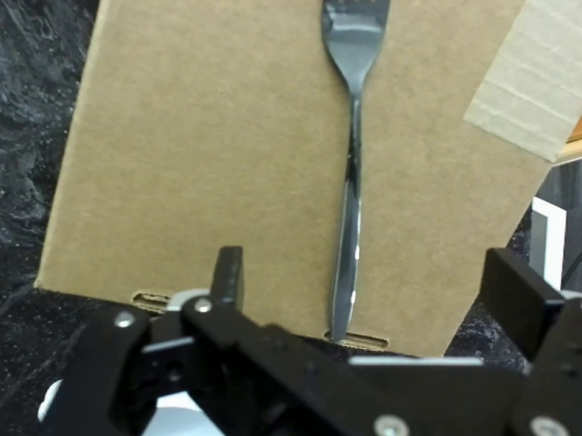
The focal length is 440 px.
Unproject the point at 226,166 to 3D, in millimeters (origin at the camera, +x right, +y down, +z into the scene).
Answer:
(-26, -21, 180)

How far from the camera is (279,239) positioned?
0.651 feet

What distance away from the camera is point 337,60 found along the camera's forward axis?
0.172 metres

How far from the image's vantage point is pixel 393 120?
191 mm

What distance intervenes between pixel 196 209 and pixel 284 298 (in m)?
0.061

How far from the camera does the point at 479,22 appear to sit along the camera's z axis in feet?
0.601

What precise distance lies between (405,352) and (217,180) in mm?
143

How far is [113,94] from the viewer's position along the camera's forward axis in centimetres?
16.1

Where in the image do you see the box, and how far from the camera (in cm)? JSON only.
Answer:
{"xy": [181, 151], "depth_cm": 17.4}

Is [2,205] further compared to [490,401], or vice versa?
[2,205]

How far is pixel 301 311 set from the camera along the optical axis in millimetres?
216

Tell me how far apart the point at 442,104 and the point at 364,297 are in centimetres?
9.8

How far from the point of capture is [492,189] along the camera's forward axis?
0.712 feet

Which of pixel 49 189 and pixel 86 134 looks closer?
pixel 86 134

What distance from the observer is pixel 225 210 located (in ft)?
0.615

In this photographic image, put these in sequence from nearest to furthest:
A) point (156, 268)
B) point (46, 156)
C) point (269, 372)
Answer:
point (269, 372) < point (156, 268) < point (46, 156)

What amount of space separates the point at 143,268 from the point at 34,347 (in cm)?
14.7

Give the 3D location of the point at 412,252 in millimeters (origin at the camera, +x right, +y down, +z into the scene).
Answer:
(59, 17, 219)
